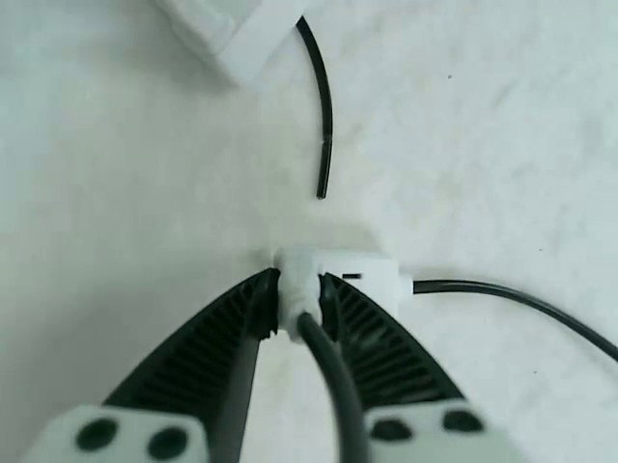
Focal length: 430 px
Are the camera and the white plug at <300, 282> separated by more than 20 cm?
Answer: nope
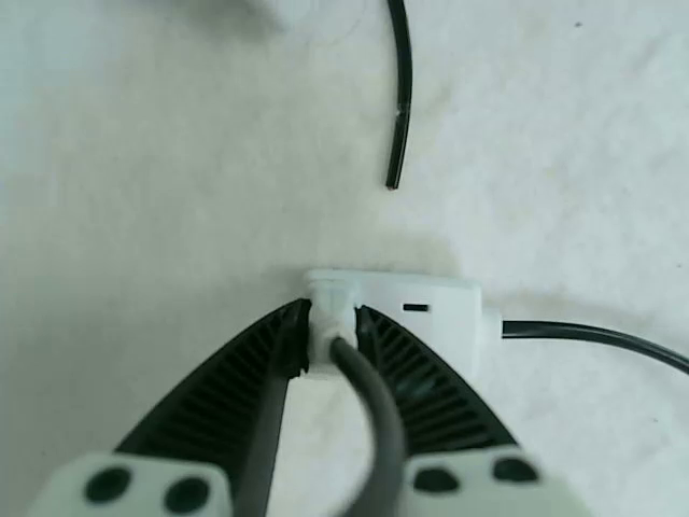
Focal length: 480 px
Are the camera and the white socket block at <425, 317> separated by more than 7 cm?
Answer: yep
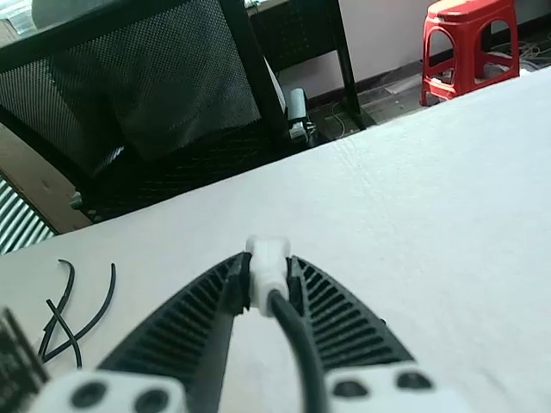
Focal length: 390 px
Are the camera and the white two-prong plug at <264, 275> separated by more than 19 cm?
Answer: nope
